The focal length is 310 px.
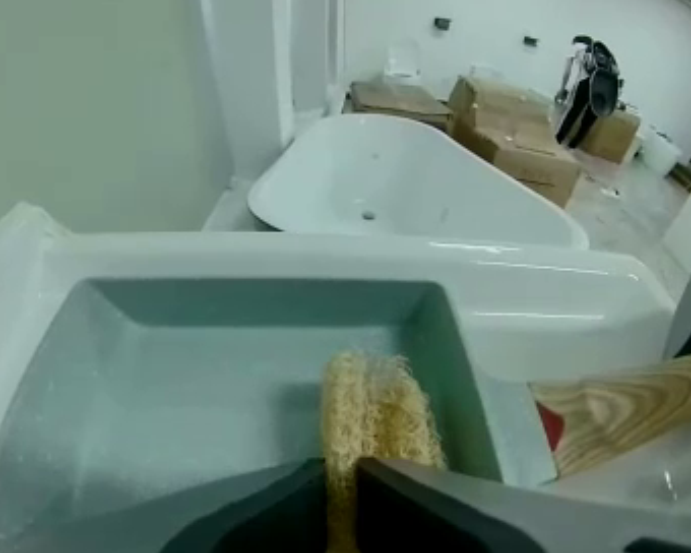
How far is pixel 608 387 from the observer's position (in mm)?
101

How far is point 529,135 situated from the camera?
5.175ft

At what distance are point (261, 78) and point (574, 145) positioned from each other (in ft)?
14.240

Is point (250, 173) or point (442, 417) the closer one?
point (442, 417)

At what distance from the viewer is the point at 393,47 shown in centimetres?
316.0

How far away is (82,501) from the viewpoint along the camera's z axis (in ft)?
0.289

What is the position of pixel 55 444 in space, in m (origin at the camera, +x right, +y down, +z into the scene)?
(-0.131, 0.073, 0.094)

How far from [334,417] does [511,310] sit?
146 mm

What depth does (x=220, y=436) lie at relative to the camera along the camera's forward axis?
124 mm

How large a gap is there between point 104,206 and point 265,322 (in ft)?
1.443

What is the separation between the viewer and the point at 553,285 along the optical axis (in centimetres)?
19.5

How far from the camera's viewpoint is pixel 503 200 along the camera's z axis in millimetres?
843

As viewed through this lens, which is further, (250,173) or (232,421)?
(250,173)

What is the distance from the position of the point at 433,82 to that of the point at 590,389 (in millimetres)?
4237

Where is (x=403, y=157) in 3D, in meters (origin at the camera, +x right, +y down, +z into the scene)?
(0.268, -0.554, 1.393)

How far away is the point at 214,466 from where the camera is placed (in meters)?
0.114

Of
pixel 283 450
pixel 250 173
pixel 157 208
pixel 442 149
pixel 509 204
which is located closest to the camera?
pixel 283 450

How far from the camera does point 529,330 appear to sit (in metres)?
0.184

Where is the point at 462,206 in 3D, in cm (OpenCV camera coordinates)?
(40.8, -25.0, 104.7)

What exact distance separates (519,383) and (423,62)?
13.753 feet

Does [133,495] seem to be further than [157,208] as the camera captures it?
No

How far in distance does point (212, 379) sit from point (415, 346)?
109 mm

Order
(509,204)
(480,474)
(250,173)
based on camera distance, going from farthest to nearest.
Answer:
(250,173), (509,204), (480,474)
